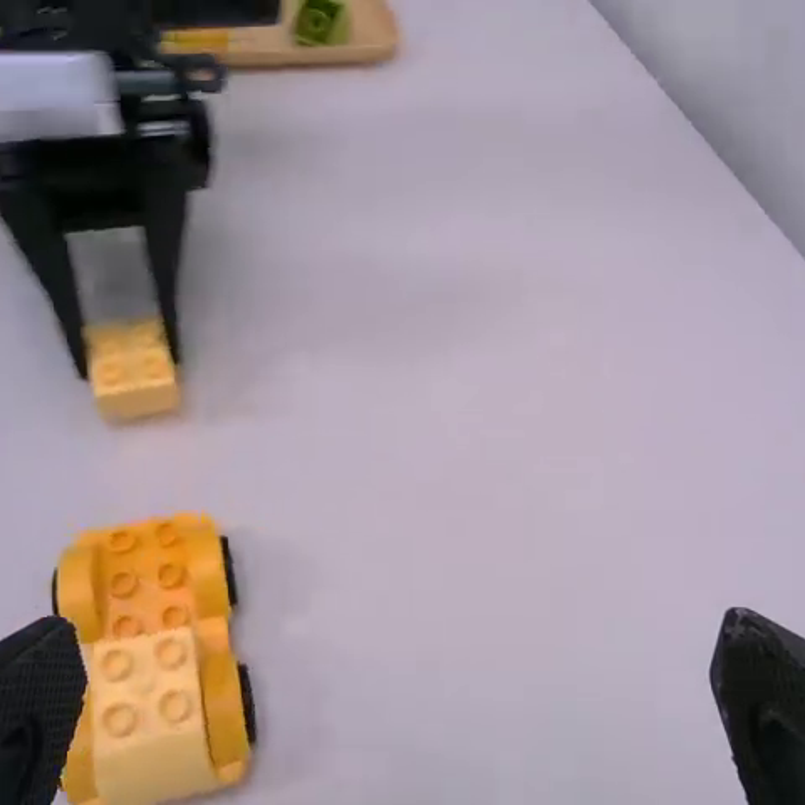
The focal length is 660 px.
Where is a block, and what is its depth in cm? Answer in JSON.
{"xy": [129, 361], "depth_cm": 27.7}
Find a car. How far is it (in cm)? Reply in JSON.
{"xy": [145, 591], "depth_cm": 23.3}
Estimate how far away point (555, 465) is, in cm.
31.2
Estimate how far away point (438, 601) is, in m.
0.268
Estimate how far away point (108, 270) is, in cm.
33.5
